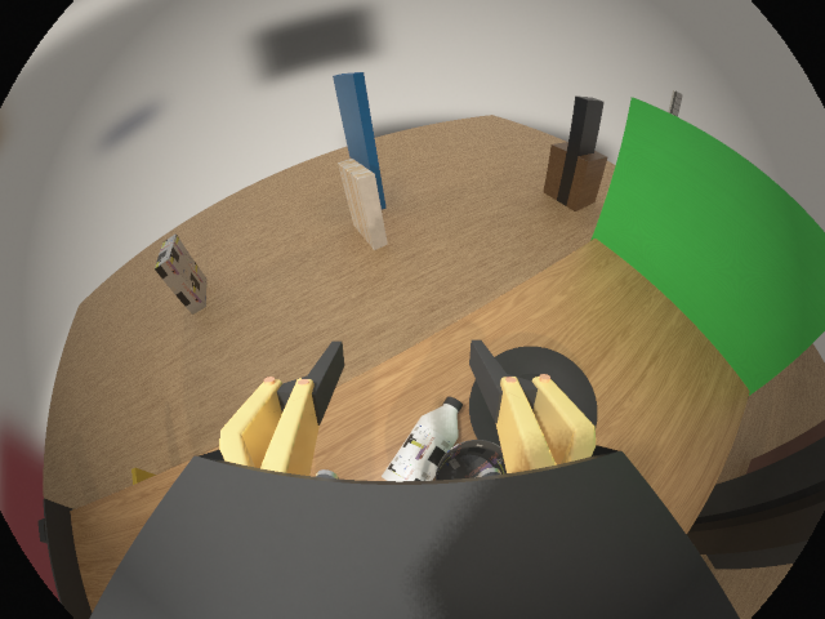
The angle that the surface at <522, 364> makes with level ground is 18 deg.
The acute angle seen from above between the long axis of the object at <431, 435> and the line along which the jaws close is 57 deg.
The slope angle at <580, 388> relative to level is 17 deg.
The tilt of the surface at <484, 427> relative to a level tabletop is 17 deg.
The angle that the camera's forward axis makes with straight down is 39 deg.
